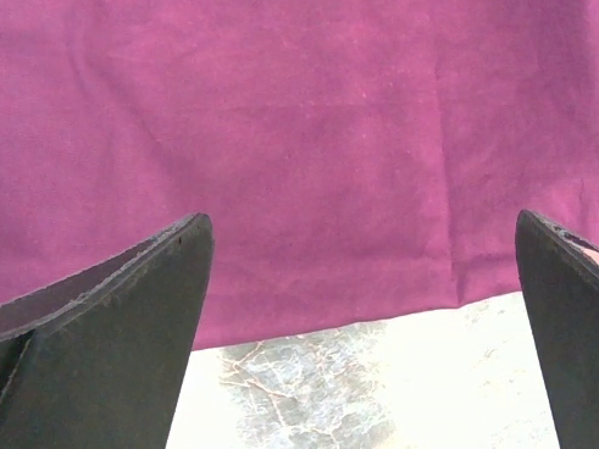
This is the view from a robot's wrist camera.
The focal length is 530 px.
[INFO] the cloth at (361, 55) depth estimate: 35.9 centimeters
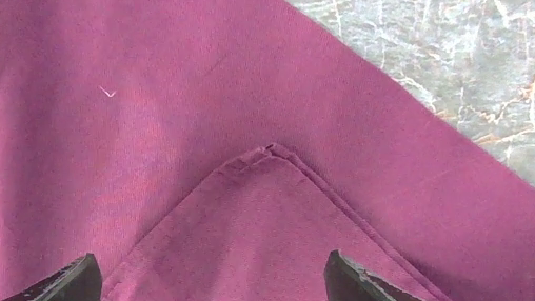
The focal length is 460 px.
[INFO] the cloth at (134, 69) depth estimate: 16.8 centimeters
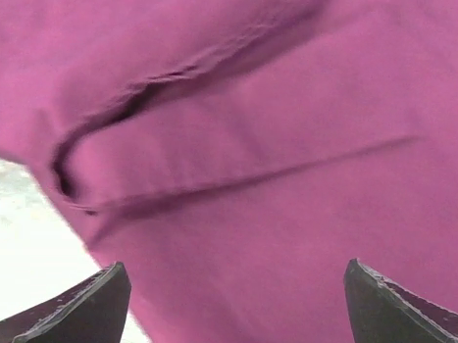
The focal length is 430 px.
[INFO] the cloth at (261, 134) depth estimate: 24.6 centimeters
